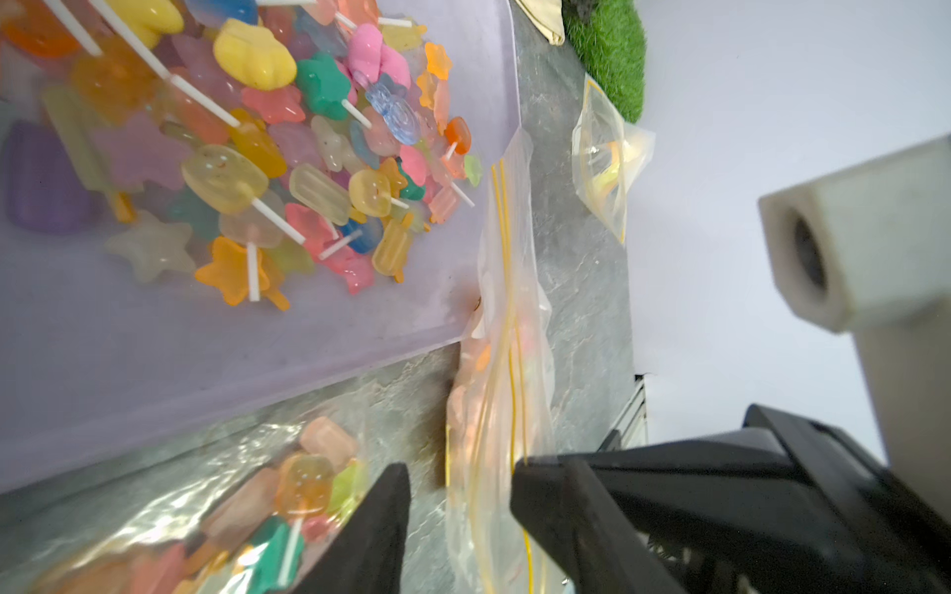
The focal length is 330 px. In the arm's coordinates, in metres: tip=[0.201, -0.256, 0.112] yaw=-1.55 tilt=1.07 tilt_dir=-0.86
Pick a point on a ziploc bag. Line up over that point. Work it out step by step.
Ziploc bag: at (242, 522)
Where the gripper would land: (312, 431)
Error right in the picture ≈ -0.025 m
Error up in the picture ≈ -0.024 m
Picture right, in the arm's axes = (cos(yaw), sin(yaw)) = (cos(-1.55), sin(-1.55)) = (0.021, -1.000)
Picture up, in the arm's axes = (-sin(yaw), cos(yaw)) = (1.000, 0.021)
Move = error right * picture right + error up * picture up = -0.025 * (0.021, -1.000) + (-0.024) * (1.000, 0.021) = (-0.025, 0.024) m
New position = tip + move = (0.201, -0.256) + (-0.025, 0.024) = (0.176, -0.232) m
Length of the move = sqrt((-0.025)^2 + 0.024^2) = 0.035 m
Lined up already (within 0.02 m)? 0.035 >= 0.02, so no
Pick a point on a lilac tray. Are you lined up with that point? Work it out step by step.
Lilac tray: at (127, 364)
Where the gripper would land: (312, 431)
Error right in the picture ≈ -0.059 m
Error up in the picture ≈ 0.031 m
Picture right, in the arm's axes = (cos(yaw), sin(yaw)) = (cos(-1.55), sin(-1.55)) = (0.021, -1.000)
Picture up, in the arm's axes = (-sin(yaw), cos(yaw)) = (1.000, 0.021)
Move = error right * picture right + error up * picture up = -0.059 * (0.021, -1.000) + 0.031 * (1.000, 0.021) = (0.030, 0.060) m
New position = tip + move = (0.201, -0.256) + (0.030, 0.060) = (0.231, -0.196) m
Length of the move = sqrt(0.030^2 + 0.060^2) = 0.067 m
Lined up (within 0.02 m)? 0.067 >= 0.02, so no
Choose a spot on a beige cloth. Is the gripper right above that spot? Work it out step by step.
Beige cloth: at (546, 21)
Where the gripper would land: (312, 431)
Error right in the picture ≈ 0.217 m
Error up in the picture ≈ 0.345 m
Picture right, in the arm's axes = (cos(yaw), sin(yaw)) = (cos(-1.55), sin(-1.55)) = (0.021, -1.000)
Picture up, in the arm's axes = (-sin(yaw), cos(yaw)) = (1.000, 0.021)
Move = error right * picture right + error up * picture up = 0.217 * (0.021, -1.000) + 0.345 * (1.000, 0.021) = (0.350, -0.210) m
New position = tip + move = (0.201, -0.256) + (0.350, -0.210) = (0.551, -0.466) m
Length of the move = sqrt(0.350^2 + (-0.210)^2) = 0.408 m
Lined up (within 0.02 m)? 0.408 >= 0.02, so no
